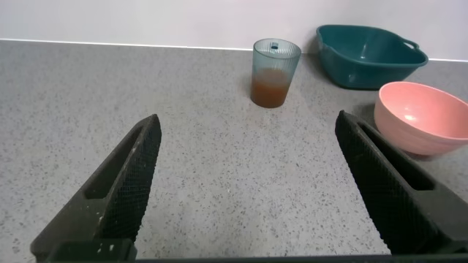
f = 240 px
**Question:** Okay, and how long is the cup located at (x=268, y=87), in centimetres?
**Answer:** Maybe 13.0cm.

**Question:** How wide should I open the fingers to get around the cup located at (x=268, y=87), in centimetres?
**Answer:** 7.2cm

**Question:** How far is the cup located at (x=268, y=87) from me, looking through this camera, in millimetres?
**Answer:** I'd say 427mm.

